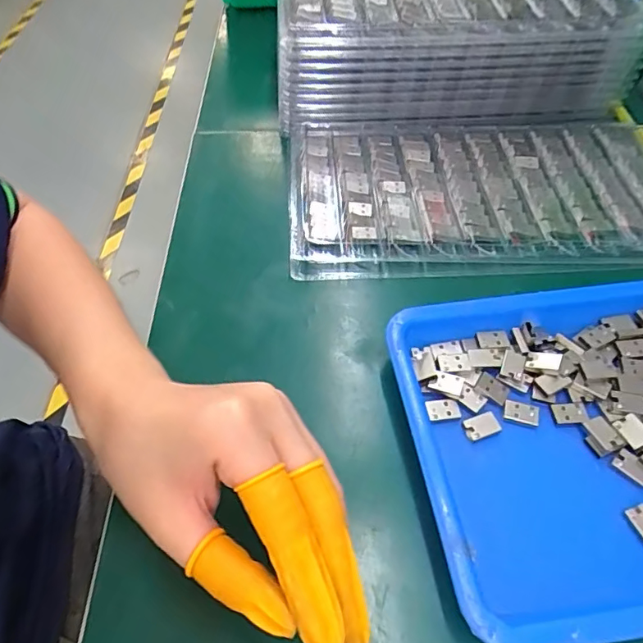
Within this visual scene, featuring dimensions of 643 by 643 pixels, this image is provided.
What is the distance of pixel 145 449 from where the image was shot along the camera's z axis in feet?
0.640

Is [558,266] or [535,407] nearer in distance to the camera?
[535,407]

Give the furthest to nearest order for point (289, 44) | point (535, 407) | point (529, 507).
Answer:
point (289, 44)
point (535, 407)
point (529, 507)

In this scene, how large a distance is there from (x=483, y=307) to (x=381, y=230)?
0.104 metres

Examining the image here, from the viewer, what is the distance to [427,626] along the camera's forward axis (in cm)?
23.2

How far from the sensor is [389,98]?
437mm

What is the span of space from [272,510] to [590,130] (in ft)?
1.440

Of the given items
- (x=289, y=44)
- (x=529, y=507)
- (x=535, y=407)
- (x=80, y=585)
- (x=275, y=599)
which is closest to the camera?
(x=275, y=599)

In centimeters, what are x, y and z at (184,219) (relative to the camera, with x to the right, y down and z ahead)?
(-10.4, -7.8, 38.4)

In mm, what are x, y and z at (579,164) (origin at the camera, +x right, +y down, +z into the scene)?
(205, -125, 407)

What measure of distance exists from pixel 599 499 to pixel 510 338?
3.80 inches

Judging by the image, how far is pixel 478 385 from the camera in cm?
28.6

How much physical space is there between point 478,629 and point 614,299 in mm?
206

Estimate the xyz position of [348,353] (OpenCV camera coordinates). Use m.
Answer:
(0.017, 0.020, 0.312)

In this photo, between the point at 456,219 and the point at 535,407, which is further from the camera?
the point at 456,219

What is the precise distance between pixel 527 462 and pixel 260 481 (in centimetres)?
16.0

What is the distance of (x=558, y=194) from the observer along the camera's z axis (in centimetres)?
38.5

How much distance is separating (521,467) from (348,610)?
0.425 ft

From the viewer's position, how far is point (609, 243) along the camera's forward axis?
356mm

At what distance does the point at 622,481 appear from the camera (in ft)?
0.852

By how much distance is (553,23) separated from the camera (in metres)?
0.390

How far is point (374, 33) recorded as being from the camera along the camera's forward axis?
0.397 metres

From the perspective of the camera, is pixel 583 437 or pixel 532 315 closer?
pixel 583 437
